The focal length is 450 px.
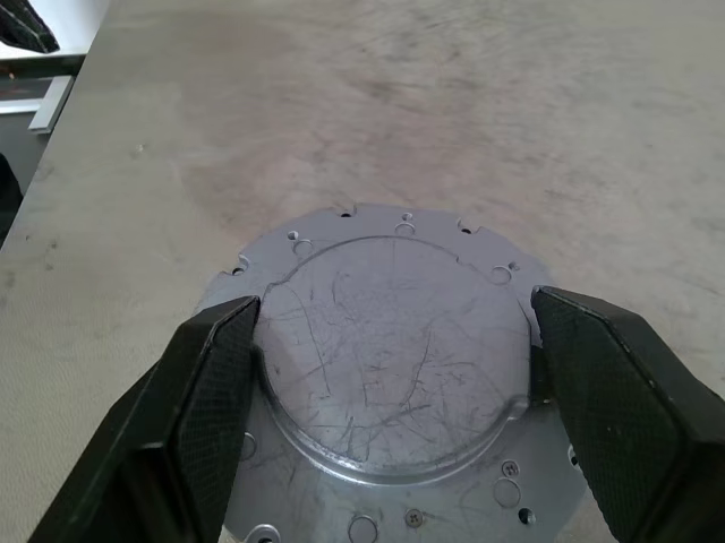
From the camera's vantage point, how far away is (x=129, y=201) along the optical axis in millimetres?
173

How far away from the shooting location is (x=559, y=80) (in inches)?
8.75

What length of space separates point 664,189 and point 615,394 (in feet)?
0.46

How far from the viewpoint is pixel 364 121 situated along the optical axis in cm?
20.1

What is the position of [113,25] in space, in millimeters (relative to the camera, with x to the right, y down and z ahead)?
(-138, -139, 248)

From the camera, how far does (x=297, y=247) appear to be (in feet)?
0.38

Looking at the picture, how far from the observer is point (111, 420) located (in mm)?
61

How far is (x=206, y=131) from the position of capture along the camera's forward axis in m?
0.20

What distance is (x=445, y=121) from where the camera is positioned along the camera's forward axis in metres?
0.20

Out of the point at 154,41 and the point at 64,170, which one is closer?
the point at 64,170

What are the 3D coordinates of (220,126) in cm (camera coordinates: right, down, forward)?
(-6.2, -6.5, 19.9)

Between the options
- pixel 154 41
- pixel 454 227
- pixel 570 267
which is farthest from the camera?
pixel 154 41

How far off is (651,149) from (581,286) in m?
0.09

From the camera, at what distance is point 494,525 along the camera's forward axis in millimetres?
77

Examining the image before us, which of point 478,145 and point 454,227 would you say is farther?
point 478,145

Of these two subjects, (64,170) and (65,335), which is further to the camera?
(64,170)

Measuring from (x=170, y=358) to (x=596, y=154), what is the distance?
0.18 metres

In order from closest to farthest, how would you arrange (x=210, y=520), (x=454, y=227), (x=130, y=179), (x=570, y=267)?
(x=210, y=520), (x=454, y=227), (x=570, y=267), (x=130, y=179)

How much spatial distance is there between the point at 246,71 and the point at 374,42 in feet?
0.24

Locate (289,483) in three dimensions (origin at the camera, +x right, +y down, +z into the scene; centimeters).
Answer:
(-1.3, 3.9, 8.1)

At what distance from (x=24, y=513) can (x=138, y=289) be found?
0.225 feet

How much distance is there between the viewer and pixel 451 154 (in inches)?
7.36
